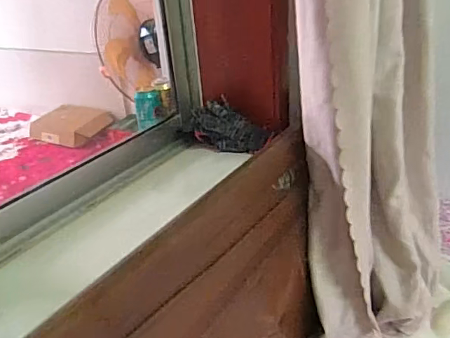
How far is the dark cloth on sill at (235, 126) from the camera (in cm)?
111.5
